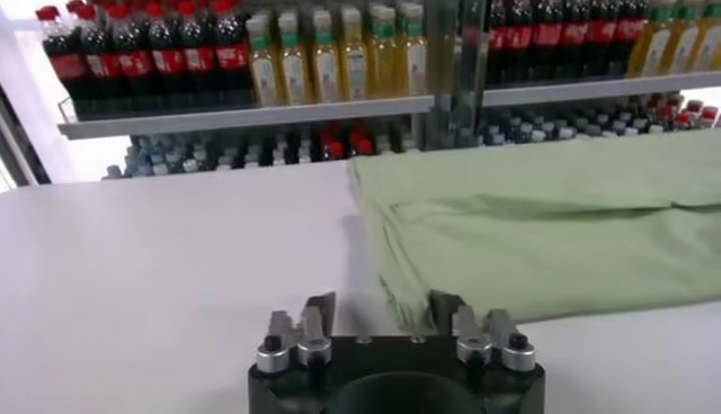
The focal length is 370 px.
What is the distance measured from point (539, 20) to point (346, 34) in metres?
0.467

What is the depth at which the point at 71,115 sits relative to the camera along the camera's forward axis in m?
0.882

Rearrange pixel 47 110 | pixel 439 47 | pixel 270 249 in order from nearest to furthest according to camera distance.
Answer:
pixel 270 249 → pixel 439 47 → pixel 47 110

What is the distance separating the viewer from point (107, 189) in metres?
0.386

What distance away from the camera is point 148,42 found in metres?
0.824

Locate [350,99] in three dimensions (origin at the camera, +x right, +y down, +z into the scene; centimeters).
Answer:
(-2.4, -27.9, 91.8)

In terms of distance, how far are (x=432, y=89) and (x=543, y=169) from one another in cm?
58.1

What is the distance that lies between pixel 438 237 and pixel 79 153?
1776 mm

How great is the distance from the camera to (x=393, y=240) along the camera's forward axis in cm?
28.3

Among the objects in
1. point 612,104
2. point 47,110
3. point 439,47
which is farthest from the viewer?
point 47,110

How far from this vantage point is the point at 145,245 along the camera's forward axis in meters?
0.301

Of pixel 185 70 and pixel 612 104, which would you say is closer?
pixel 185 70

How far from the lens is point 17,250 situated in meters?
0.303

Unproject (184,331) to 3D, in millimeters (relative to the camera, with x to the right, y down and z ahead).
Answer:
(-107, 72, 225)

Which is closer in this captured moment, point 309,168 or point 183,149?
point 309,168

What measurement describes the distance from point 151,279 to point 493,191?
0.294 meters

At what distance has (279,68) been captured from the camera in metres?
0.880

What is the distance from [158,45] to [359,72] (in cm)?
45.4

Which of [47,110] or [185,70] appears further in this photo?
[47,110]

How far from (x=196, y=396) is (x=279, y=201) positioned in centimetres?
19.3

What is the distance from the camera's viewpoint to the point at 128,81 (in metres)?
0.851

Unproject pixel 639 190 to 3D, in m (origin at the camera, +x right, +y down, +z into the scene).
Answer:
(0.256, -0.020, 0.338)

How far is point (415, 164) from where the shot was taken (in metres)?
0.398
